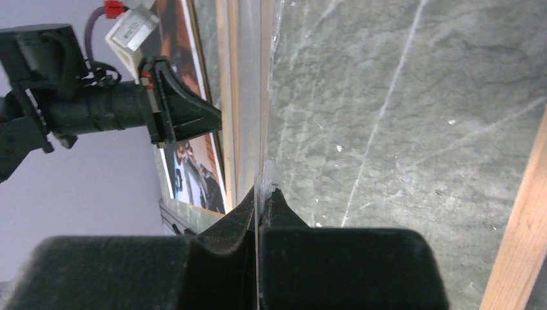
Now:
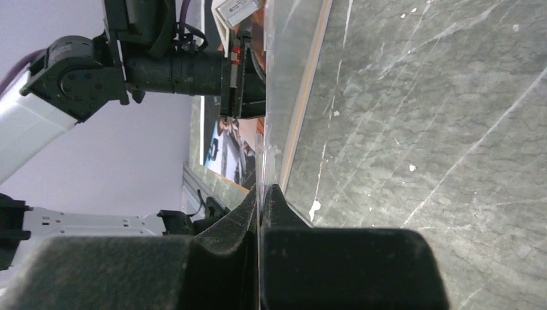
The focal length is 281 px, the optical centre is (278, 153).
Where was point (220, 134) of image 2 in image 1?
[180, 163]
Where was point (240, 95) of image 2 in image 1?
[167, 118]
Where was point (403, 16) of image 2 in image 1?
[293, 4]
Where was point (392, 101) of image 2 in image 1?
[306, 88]
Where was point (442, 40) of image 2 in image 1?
[329, 17]
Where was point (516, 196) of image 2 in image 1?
[429, 150]
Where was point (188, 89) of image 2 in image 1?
[112, 123]
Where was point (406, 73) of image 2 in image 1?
[310, 57]
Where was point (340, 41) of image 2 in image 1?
[251, 44]
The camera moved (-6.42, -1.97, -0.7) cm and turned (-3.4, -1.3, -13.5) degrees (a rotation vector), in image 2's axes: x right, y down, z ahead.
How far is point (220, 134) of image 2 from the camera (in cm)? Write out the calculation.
Same point in image 1: (180, 163)
Lens distortion: small
Without the rotation = (180, 163) rotated by (3.4, 1.3, 13.5) degrees = (189, 124)
Disparity in x = 189 - 220 = -31 px
Pixels from centre = 189 - 278 = -89 px
Depth = (focal length * move right - pixels from centre * move ahead) / disparity = (281 * (-6.42) - (-89) * (-0.7)) / (-31) = (-1804.02 - 62.3) / (-31) = -1866.32 / (-31) = 60.2 cm
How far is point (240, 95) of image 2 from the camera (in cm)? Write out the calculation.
Same point in image 1: (167, 118)
Lens distortion: small
Without the rotation = (167, 118) rotated by (3.4, 1.3, 13.5) degrees = (186, 77)
Disparity in x = 186 - 240 = -54 px
Pixels from centre = 186 - 278 = -92 px
Depth = (focal length * move right - pixels from centre * move ahead) / disparity = (281 * (-6.42) - (-92) * (-0.7)) / (-54) = (-1804.02 - 64.4) / (-54) = -1868.42 / (-54) = 34.6 cm
